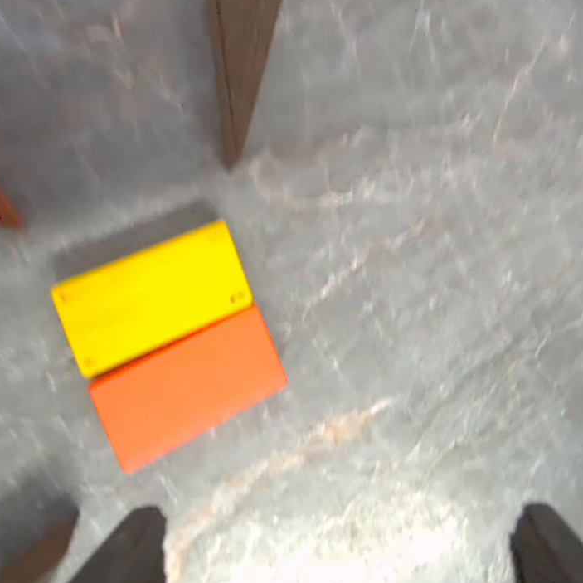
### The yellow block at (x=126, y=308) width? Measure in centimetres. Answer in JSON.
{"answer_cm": 3}

